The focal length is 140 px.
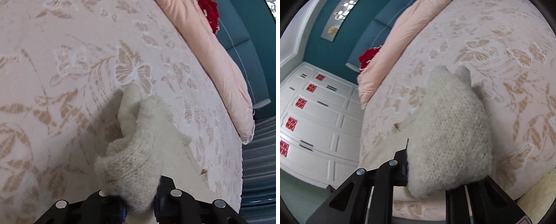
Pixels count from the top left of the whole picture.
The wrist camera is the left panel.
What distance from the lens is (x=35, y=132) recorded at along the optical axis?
144 mm

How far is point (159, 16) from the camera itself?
63.5cm

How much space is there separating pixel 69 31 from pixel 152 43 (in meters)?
0.29

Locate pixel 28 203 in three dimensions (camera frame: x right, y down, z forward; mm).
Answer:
(-131, 102, 107)

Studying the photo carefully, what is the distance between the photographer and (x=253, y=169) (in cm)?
135.2

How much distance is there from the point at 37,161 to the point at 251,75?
218.3 centimetres

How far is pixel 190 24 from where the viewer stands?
74.0 cm

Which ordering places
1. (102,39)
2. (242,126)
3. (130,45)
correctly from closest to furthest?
(102,39) → (130,45) → (242,126)

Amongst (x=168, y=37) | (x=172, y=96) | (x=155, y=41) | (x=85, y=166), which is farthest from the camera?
(x=168, y=37)

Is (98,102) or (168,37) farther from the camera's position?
(168,37)

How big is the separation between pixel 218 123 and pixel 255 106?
1.58 m

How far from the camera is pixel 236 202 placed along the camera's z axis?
0.77 meters

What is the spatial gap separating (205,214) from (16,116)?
20.6 cm

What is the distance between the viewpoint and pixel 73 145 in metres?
0.18

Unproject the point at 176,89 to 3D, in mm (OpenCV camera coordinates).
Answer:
(126, -77, 459)

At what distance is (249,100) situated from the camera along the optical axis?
1276mm

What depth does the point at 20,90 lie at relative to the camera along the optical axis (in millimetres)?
142

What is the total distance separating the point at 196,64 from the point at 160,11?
391 millimetres

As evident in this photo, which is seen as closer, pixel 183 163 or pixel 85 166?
pixel 85 166

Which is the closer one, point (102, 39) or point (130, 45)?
point (102, 39)

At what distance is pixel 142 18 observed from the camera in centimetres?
47.0

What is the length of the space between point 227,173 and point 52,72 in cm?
93.1

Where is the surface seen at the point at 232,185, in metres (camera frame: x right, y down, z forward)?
(0.646, 0.483, 0.732)
